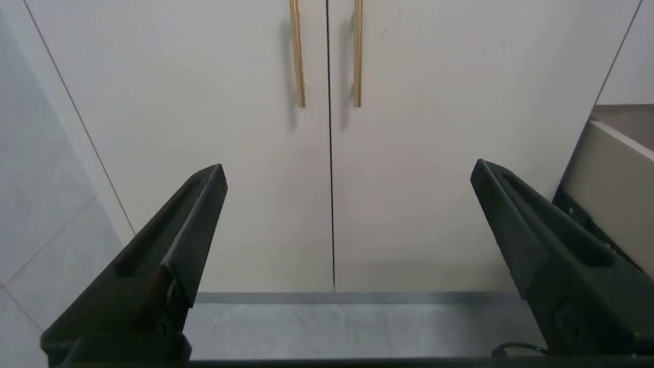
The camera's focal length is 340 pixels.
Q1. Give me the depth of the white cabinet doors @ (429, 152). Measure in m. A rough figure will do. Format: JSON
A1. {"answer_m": 0.55}

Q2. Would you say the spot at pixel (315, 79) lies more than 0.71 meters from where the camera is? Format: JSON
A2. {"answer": false}

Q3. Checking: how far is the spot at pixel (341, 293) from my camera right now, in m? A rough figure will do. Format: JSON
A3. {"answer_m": 0.84}

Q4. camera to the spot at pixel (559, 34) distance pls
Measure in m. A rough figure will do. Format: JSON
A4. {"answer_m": 0.44}

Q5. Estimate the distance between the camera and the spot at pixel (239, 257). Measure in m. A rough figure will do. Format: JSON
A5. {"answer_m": 0.70}

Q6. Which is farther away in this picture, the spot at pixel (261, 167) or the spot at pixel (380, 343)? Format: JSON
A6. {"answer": "spot at pixel (380, 343)"}

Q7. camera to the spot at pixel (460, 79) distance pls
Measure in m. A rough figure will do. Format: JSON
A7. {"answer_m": 0.48}

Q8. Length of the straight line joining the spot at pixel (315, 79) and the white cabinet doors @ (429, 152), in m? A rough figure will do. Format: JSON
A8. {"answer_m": 0.22}

